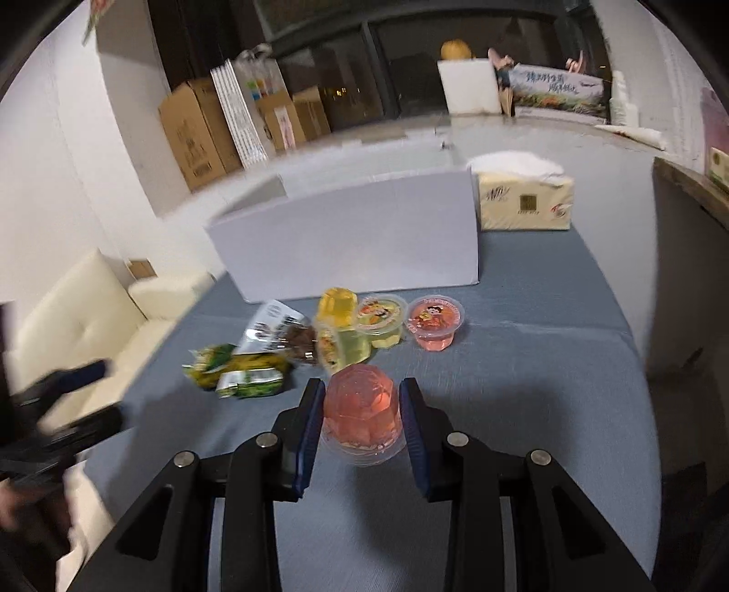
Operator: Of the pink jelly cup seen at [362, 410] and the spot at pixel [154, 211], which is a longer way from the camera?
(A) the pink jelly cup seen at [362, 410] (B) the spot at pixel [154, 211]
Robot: B
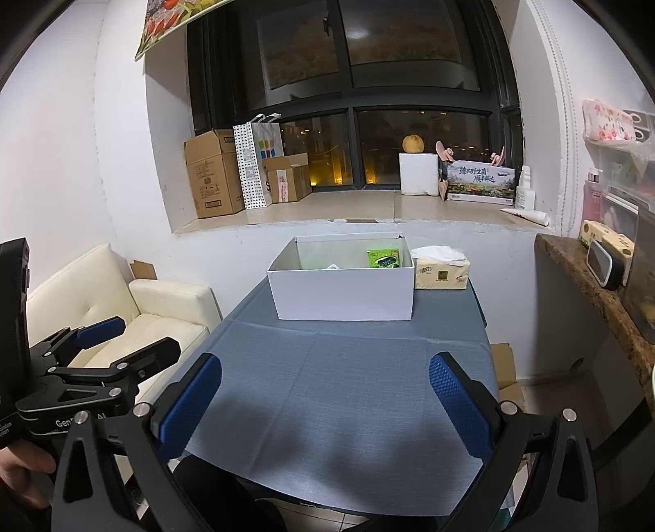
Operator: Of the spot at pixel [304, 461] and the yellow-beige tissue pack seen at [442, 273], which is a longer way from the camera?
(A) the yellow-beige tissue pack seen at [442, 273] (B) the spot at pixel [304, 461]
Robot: A
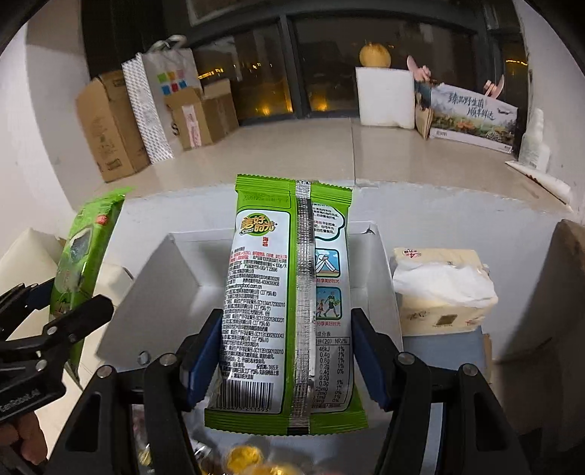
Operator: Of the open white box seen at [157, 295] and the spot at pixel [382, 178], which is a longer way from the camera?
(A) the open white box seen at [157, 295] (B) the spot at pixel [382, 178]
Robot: B
